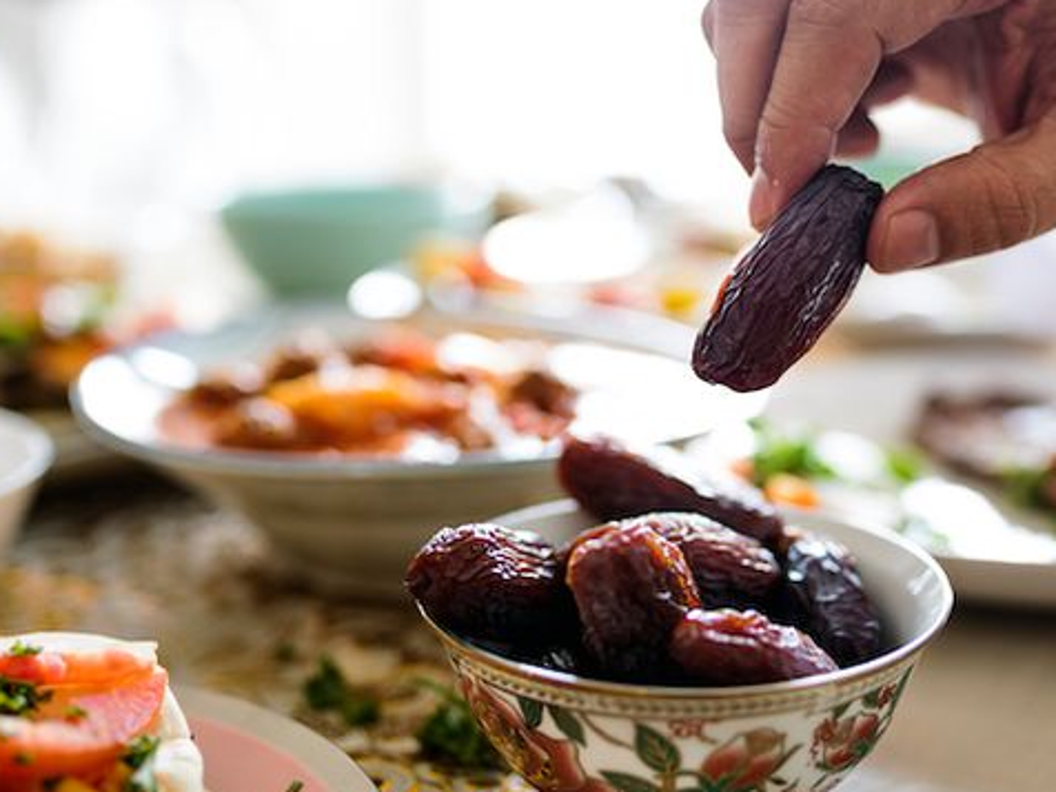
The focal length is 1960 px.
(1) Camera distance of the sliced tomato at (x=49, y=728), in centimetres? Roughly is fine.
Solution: 41 cm
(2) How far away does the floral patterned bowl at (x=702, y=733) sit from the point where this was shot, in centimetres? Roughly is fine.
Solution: 43 cm
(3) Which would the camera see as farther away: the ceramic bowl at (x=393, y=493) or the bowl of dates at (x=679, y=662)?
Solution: the ceramic bowl
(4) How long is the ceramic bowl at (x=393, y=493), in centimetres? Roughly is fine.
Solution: 21 cm
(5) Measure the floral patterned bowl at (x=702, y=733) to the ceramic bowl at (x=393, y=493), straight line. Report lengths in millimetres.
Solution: 176 mm
